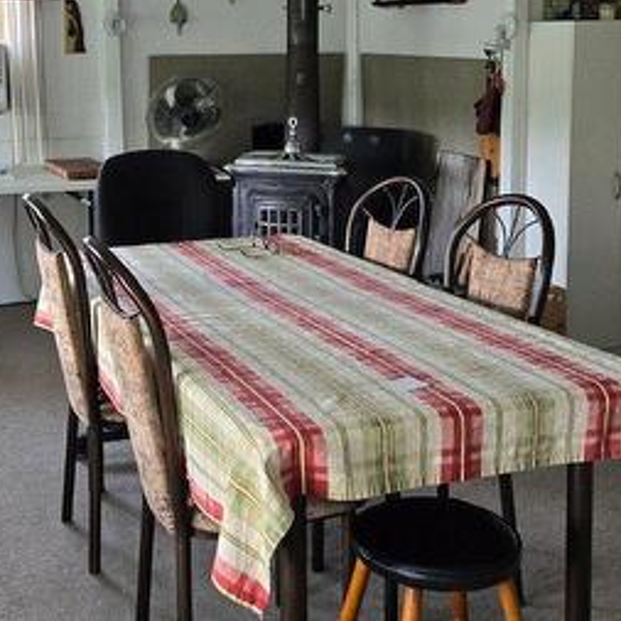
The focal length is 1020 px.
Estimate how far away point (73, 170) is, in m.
5.162
